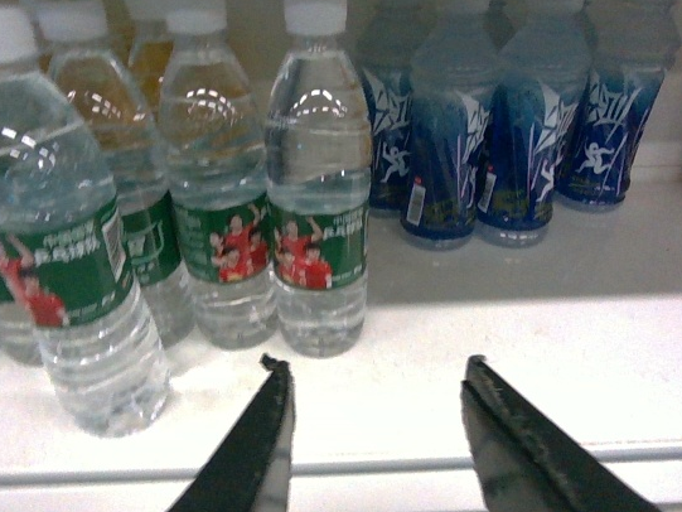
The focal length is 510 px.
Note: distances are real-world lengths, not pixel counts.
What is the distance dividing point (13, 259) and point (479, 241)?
0.377 m

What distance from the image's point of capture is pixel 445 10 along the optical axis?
0.371 m

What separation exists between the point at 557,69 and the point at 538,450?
1.238 feet

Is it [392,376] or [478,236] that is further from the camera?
[478,236]

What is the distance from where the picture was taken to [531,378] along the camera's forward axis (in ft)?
1.094

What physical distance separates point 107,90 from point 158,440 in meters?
0.199

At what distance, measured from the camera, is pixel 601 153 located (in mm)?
484

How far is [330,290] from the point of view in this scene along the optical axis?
31.2 centimetres

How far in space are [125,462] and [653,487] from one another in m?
0.304

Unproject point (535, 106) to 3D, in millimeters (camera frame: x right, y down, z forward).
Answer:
(149, -115, 395)

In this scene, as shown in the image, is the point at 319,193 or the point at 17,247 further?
the point at 319,193

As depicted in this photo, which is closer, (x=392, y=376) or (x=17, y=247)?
(x=17, y=247)

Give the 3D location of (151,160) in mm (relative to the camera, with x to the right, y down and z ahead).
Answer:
(-108, -54, 285)

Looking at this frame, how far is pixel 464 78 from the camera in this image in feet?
1.251

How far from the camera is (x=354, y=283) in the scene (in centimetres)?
31.9

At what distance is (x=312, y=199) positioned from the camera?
0.917 feet

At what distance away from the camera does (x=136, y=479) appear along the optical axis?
0.279 meters

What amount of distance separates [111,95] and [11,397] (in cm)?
20.4

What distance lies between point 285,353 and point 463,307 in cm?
14.4

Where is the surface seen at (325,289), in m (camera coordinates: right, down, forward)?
(-0.010, 0.021, 0.310)

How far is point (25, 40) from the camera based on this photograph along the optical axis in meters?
0.194

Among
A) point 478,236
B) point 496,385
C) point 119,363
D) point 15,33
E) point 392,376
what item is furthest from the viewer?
point 478,236

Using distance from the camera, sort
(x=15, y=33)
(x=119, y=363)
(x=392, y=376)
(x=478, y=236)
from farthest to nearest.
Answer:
(x=478, y=236) → (x=392, y=376) → (x=119, y=363) → (x=15, y=33)
